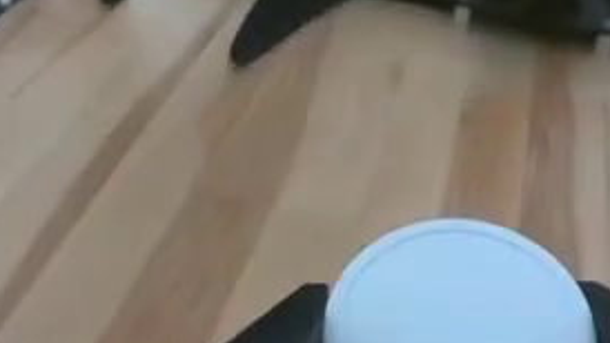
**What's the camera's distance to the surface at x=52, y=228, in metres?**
0.375

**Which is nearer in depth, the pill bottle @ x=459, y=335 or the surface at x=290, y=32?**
pill bottle @ x=459, y=335

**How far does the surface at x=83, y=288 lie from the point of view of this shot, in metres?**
0.347

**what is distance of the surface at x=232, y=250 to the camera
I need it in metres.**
0.367

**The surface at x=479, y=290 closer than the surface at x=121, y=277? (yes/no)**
yes

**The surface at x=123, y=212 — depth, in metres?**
0.384

